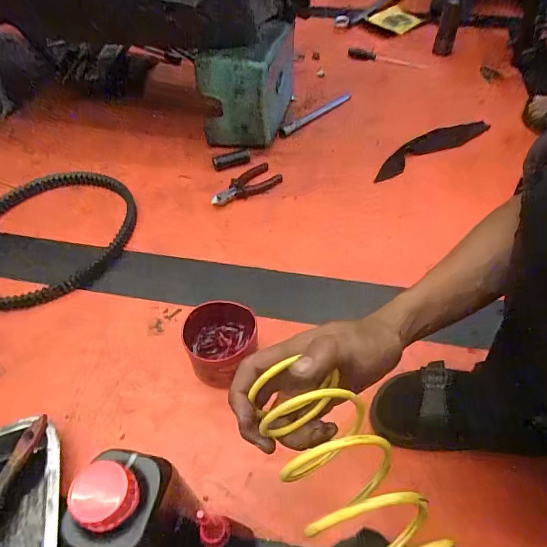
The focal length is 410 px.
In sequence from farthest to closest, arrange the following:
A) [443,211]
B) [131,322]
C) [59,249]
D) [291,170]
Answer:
[443,211]
[291,170]
[59,249]
[131,322]

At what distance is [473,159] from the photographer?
3.428 feet

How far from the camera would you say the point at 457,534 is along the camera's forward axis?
459mm

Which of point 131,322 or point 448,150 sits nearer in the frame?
point 131,322

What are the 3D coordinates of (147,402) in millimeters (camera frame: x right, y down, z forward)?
(-176, 179, 566)

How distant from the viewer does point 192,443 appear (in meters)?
0.523

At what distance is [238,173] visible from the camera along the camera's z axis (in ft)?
2.966

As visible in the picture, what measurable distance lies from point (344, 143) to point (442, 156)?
0.286 m

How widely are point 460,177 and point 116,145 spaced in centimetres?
90.0

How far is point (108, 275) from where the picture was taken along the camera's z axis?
715 mm

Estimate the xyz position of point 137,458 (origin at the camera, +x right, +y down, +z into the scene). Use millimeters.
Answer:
(-110, 150, 328)

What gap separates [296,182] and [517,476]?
651 mm

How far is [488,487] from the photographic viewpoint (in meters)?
0.474

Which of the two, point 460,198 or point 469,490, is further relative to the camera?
point 460,198

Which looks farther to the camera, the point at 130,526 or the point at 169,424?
the point at 169,424

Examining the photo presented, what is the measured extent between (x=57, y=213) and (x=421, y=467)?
2.581 ft

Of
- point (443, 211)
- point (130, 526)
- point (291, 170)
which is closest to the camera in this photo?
point (130, 526)

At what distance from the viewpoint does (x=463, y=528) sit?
46.1 cm

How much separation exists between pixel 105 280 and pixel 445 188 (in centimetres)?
81.6

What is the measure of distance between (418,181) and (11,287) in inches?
34.17

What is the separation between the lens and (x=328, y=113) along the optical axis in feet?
3.507

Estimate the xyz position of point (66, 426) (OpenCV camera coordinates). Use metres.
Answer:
(-0.280, 0.206, 0.550)

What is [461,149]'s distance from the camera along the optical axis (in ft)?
3.264
